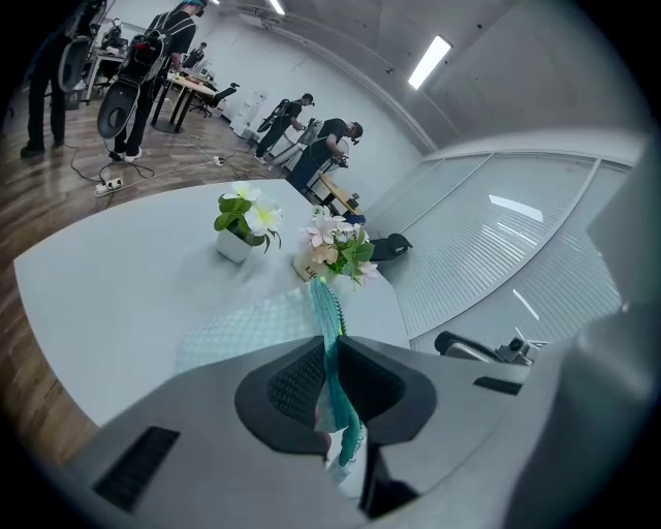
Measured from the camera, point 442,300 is 0.686 m away.
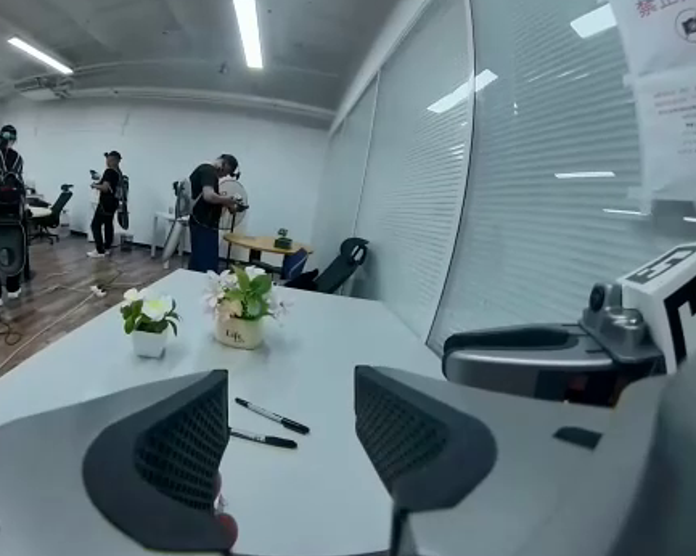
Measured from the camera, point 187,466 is 0.058 m away.
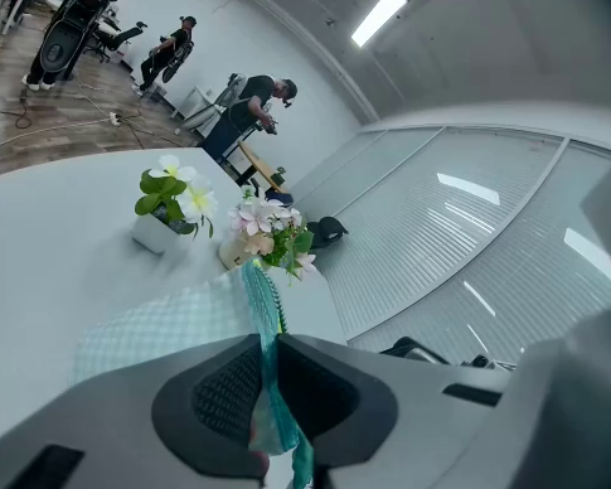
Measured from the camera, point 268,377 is 0.097 m away.
